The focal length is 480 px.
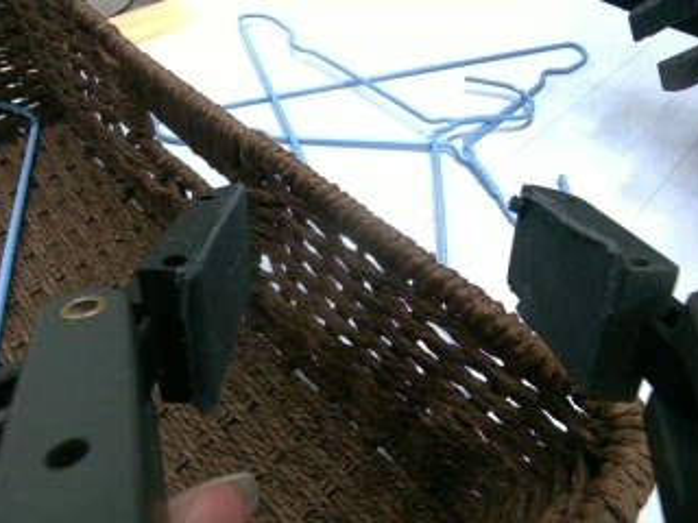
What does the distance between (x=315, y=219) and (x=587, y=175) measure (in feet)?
0.857

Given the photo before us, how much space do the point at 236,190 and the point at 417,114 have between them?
29.0cm

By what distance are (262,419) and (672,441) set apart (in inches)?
6.82

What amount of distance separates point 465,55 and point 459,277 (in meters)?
0.367

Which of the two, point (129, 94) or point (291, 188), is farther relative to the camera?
point (129, 94)

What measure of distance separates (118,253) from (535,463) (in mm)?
230

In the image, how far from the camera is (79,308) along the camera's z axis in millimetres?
76

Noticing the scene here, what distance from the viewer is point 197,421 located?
21.0 cm

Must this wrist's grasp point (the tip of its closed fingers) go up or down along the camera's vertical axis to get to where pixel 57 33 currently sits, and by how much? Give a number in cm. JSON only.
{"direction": "up", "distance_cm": 11.5}

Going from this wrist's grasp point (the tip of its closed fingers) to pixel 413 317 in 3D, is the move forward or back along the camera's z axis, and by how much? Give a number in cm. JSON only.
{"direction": "forward", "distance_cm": 3.5}

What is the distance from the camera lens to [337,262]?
163 mm

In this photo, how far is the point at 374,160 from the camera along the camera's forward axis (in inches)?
13.08

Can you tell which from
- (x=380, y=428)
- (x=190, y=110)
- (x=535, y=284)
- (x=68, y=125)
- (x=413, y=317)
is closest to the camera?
(x=535, y=284)

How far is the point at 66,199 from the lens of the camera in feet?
0.930

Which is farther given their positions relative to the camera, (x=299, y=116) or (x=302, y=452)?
(x=299, y=116)

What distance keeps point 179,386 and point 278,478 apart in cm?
13.4

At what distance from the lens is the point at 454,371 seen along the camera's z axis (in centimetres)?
14.1

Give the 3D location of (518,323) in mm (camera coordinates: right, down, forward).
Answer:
(42, 16, 118)

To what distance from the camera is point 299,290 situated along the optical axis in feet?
0.613

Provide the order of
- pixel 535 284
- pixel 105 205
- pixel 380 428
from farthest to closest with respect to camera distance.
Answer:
pixel 105 205
pixel 380 428
pixel 535 284

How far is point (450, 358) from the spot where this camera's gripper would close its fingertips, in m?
0.053

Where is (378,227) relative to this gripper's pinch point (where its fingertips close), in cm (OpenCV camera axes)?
(0.3, -0.5, 3.1)

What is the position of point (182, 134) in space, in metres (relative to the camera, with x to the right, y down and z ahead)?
(-0.069, -0.053, 0.196)

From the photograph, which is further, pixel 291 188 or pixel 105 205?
pixel 105 205

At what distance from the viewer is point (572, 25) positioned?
1.577 feet

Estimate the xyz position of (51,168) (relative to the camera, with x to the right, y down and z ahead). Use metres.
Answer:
(-0.189, -0.059, 0.299)

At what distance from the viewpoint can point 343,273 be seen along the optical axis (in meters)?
0.161
